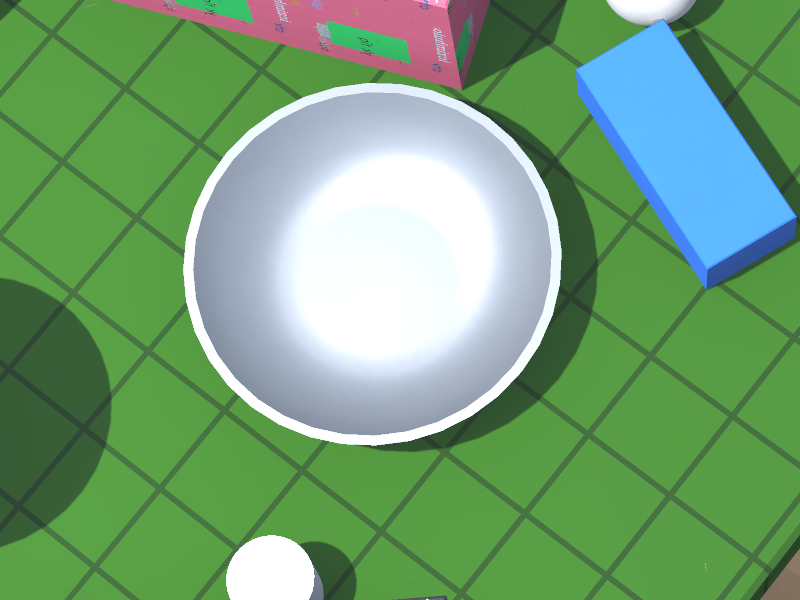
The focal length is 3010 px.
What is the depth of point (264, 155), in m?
0.915
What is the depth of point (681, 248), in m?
0.909
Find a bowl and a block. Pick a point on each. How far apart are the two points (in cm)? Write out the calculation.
Bowl: at (372, 264), depth ≈ 91.6 cm
Block: at (685, 154), depth ≈ 89.9 cm
Difference in the image plane ≈ 9.9 cm
Depth difference = 91.6 - 89.9 = 1.7 cm
Distance = √(difference in the image plane² + depth difference²) = √(9.9² + 1.7²) = 10.0 cm
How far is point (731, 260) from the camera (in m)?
0.894
